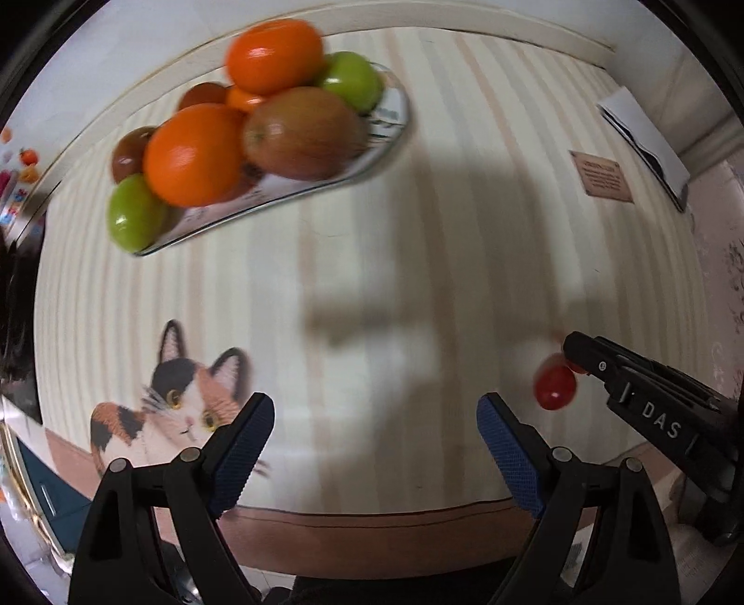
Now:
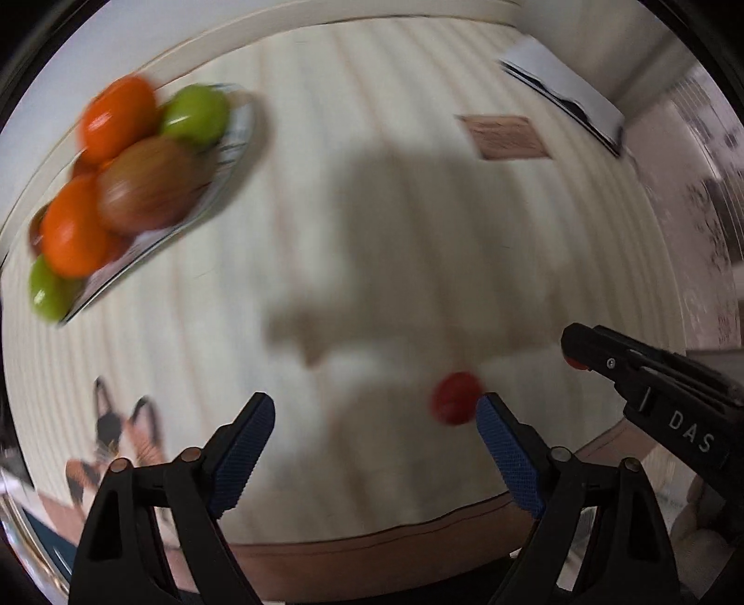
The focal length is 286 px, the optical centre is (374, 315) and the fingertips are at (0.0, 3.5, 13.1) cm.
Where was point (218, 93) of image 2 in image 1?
[375, 69]
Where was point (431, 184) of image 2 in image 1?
[550, 206]
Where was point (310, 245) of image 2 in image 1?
[453, 236]
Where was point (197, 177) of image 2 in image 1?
[362, 141]
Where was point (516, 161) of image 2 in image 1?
[608, 201]
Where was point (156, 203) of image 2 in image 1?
[319, 152]
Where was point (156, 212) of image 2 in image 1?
[311, 162]
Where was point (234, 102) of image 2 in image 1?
[387, 82]
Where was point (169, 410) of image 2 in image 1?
[265, 367]
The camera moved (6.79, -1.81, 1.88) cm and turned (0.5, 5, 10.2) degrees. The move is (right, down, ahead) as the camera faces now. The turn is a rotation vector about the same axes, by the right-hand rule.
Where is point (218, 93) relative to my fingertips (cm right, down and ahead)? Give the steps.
In image 1: (375, 69)
Lens distortion: too large to triangulate
Depth by eye ≈ 13.6 cm
Right of the camera ≈ -11.2 cm
Down from the camera ≈ -16.0 cm
Offset = (right, down, depth) − fingertips = (-11.2, -16.0, 13.6) − (0.0, 3.5, 13.1) = (-11.2, -19.5, 0.5) cm
Between the fingers? no
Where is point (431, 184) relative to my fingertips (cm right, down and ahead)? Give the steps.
In image 1: (550, 206)
Lens distortion: too large to triangulate
Depth by eye ≈ 18.0 cm
Right of the camera ≈ 4.0 cm
Down from the camera ≈ -9.1 cm
Offset = (right, down, depth) − fingertips = (4.0, -9.1, 18.0) − (0.0, 3.5, 13.1) = (4.0, -12.6, 4.9) cm
Between the fingers? no
